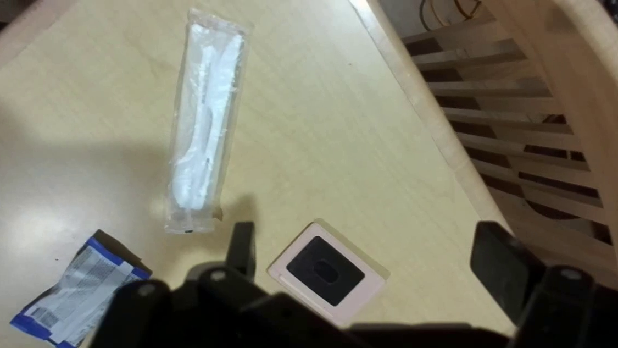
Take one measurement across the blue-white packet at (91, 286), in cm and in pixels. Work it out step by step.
Real size: about 14.1 cm
Opposite edges: (41, 339), (128, 249)
Apparent size = sqrt((128 - 41)^2 + (339 - 249)^2) = 125 px
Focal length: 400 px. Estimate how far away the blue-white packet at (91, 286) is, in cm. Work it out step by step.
Distance = focal length * real size / apparent size = 400 * 14.1 / 125 = 45.1 cm
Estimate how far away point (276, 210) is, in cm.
42.1
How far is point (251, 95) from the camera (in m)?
0.380
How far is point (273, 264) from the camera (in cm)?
43.7
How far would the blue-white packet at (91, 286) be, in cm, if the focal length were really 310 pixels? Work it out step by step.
Distance = focal length * real size / apparent size = 310 * 14.1 / 125 = 35.0 cm
